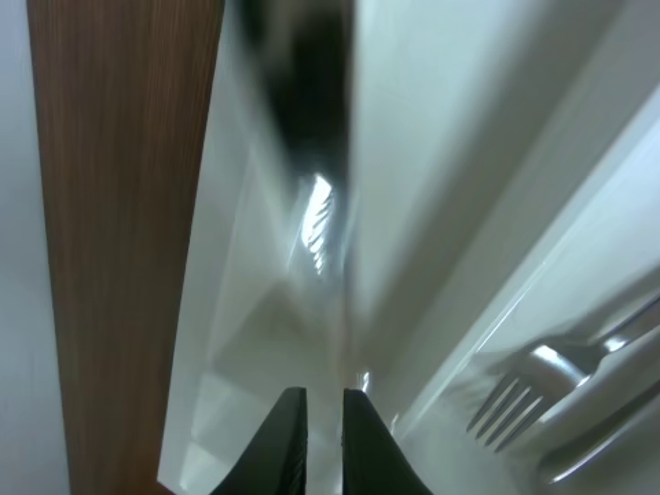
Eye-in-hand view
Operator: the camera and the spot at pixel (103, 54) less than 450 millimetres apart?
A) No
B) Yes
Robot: B
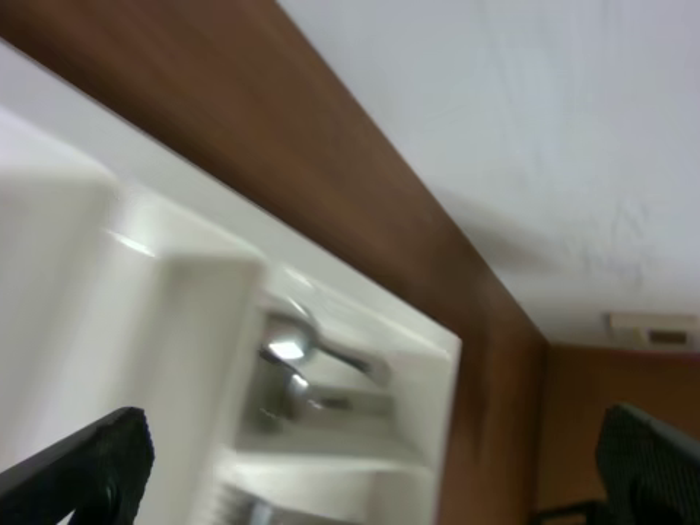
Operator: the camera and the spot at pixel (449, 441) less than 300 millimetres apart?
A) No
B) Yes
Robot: A
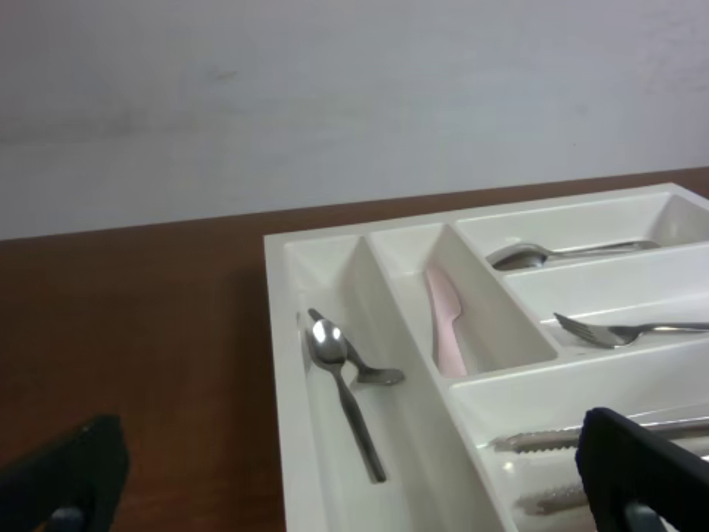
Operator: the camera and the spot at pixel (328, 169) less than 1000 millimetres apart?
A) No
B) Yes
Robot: B
